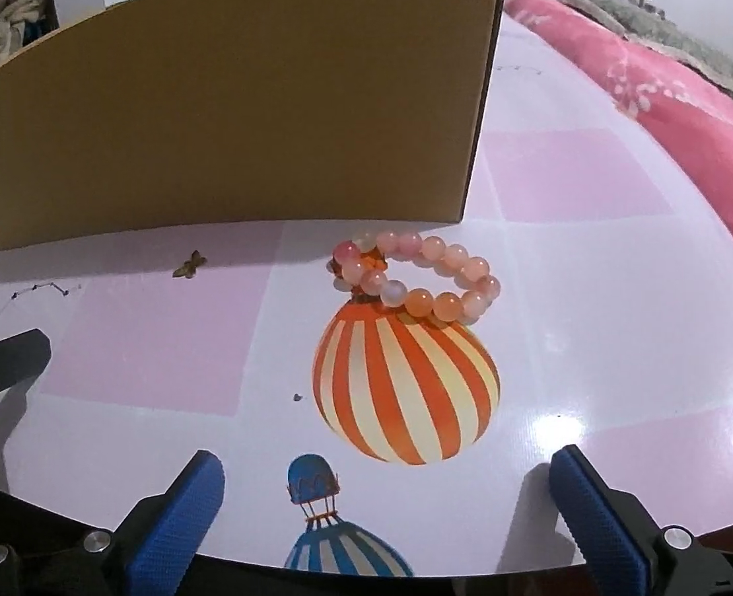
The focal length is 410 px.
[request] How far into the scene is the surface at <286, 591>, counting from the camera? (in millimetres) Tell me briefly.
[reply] Looks like 85 mm.
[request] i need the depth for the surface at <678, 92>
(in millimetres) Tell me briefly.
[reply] 269 mm, roughly.
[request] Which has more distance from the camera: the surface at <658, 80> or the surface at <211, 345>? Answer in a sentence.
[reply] The farther one is the surface at <658, 80>.
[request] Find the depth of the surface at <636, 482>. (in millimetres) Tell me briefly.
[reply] Around 95 mm.
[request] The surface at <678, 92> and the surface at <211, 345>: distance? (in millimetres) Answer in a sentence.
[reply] It comes to 439 mm.
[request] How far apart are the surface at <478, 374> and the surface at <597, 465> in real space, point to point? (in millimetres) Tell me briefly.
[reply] Estimated: 49 mm.
